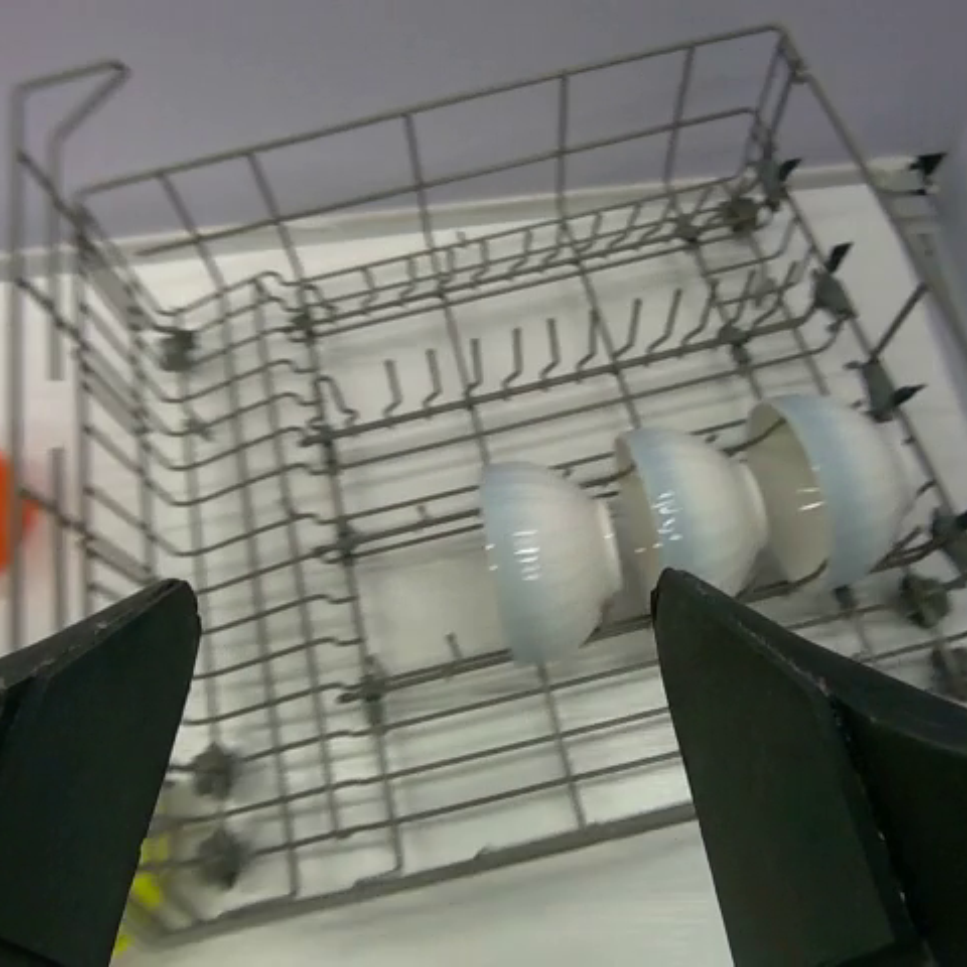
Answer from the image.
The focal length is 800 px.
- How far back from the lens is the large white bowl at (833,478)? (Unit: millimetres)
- Around 405 millimetres.
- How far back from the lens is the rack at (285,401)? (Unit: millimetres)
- Around 599 millimetres.
